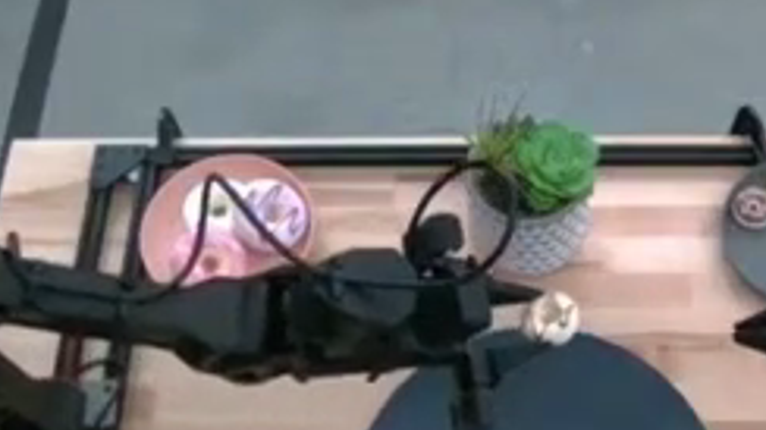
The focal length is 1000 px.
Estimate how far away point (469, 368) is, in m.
0.802
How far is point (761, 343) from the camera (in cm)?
83.7
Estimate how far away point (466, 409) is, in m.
0.784
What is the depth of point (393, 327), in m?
0.780
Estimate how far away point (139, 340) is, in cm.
72.9
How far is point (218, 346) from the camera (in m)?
0.724
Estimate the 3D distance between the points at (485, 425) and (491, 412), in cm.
1.1
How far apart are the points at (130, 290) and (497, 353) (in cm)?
28.2
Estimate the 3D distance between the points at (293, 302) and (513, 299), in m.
0.201
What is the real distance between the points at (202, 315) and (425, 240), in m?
0.198
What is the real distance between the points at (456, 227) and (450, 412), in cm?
15.2
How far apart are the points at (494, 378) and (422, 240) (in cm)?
13.5
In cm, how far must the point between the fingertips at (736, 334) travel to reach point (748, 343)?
1.6
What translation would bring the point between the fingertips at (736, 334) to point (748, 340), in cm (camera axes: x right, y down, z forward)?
0.7, 0.5, -1.7
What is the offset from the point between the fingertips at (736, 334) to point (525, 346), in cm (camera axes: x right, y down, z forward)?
-18.2, 0.9, -2.8
